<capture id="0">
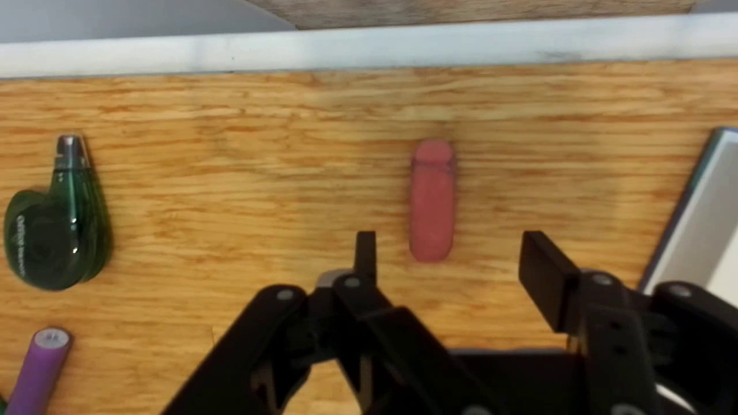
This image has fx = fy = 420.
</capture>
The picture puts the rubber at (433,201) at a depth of 18.7 centimeters.
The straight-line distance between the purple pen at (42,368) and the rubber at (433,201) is 25.4 centimeters.
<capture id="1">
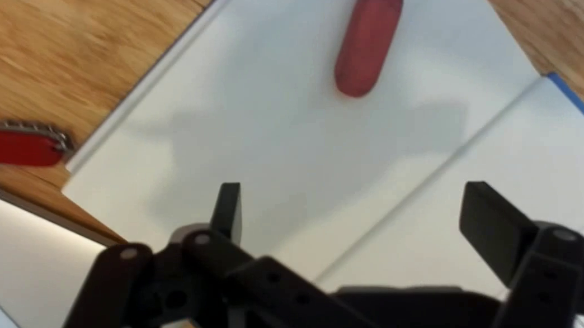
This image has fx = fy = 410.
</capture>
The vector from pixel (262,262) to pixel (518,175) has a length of 20.1 centimeters.
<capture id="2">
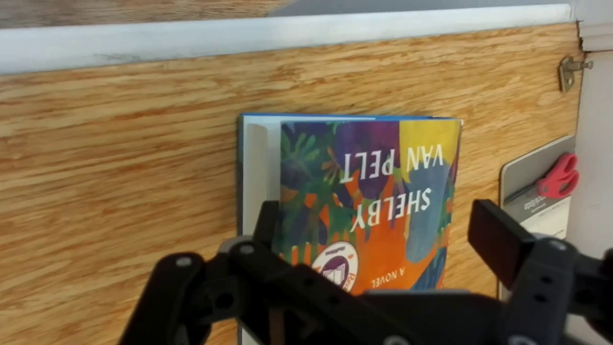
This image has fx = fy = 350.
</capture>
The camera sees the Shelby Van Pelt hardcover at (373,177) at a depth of 18.9 centimeters.
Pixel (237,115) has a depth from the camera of 19.1 centimeters.
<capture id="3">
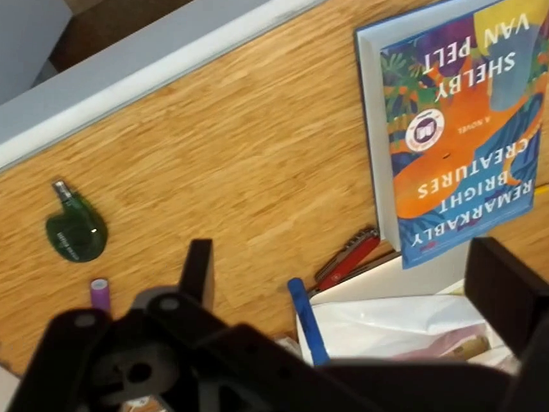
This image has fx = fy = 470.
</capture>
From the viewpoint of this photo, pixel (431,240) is 49.1 centimeters away.
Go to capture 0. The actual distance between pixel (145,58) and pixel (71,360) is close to 19.3 centimeters.
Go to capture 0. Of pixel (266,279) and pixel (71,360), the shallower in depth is pixel (266,279).
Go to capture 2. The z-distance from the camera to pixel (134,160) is 16.9 centimeters.
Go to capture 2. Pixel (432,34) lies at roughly 25.6 centimeters from the camera.
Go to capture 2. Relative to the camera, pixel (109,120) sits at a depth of 16.1 centimeters.
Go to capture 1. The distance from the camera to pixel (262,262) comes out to 9.8 centimeters.
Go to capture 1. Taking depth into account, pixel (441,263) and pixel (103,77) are 23.4 centimeters apart.
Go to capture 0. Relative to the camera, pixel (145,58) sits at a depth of 20.8 centimeters.
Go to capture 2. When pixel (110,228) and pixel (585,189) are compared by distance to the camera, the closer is pixel (110,228).
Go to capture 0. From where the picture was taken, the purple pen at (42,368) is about 25.3 centimeters away.
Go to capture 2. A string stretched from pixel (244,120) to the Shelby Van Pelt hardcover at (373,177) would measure 7.5 centimeters.
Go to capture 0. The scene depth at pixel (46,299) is 25.2 centimeters.
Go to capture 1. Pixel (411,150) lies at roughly 24.6 centimeters from the camera.
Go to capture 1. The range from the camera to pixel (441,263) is 26.6 centimeters.
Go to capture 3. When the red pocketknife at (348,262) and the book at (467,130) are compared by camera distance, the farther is the red pocketknife.
